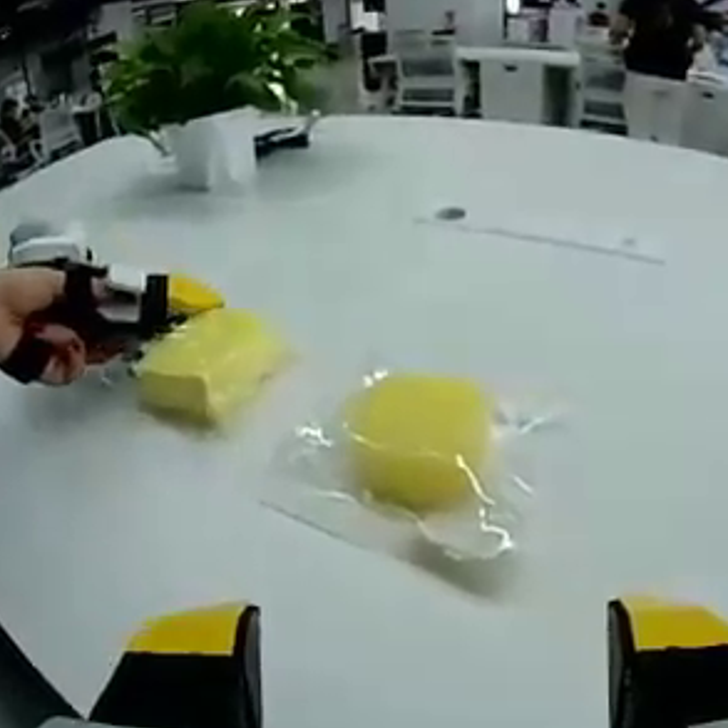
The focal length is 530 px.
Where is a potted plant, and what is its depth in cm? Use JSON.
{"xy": [185, 88], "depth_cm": 63.3}
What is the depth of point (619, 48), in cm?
237.3
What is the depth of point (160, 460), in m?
0.320
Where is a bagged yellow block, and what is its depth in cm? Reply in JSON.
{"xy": [212, 364], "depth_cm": 33.5}
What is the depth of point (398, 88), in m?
3.177
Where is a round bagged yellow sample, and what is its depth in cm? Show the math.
Pixel: (416, 426)
Edges: (349, 443), (490, 443)
Apparent size = 490 - 349 = 141 px
True size ≈ 7.7 cm
Depth = focal length * true size / apparent size = 530 * 7.7 / 141 = 28.9 cm
